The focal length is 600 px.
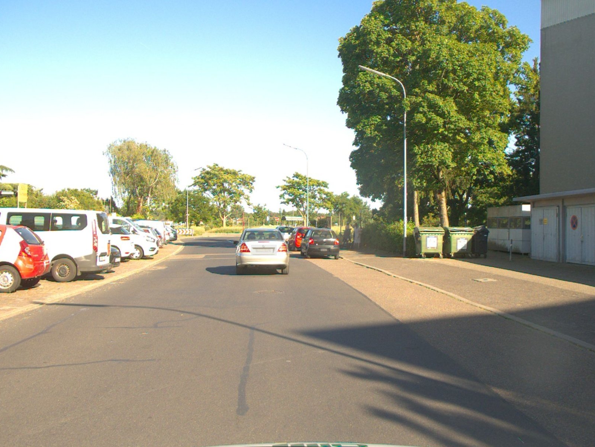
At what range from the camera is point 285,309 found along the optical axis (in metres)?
11.0

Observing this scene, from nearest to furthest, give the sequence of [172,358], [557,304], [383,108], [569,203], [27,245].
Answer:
[172,358]
[557,304]
[27,245]
[569,203]
[383,108]

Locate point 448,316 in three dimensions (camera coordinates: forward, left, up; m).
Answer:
(10.51, -2.63, -1.54)

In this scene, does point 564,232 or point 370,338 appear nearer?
point 370,338

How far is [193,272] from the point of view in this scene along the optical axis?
2008 centimetres

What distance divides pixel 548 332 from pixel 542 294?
4.95m

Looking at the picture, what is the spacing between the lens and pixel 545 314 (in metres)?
11.1

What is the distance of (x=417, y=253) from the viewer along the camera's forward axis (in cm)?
2917

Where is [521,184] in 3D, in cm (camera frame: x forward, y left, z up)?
(5675, -2110, 353)

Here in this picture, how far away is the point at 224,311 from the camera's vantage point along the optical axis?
35.0 ft

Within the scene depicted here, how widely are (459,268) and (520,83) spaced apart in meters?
13.2

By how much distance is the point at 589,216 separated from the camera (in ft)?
77.7

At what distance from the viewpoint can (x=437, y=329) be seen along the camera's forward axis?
9065 millimetres

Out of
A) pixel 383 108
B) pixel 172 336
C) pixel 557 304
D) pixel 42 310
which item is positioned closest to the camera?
pixel 172 336

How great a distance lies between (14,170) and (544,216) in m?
39.0

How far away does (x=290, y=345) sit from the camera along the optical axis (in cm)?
769

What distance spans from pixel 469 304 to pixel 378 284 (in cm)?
418

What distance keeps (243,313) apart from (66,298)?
4.97 m

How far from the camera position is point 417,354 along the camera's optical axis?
7.19 metres

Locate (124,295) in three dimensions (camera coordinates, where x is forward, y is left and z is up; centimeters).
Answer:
(1375, 397, -157)

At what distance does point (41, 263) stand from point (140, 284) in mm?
2762

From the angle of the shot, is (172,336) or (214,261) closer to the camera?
(172,336)

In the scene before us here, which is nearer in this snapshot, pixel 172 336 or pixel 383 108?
pixel 172 336
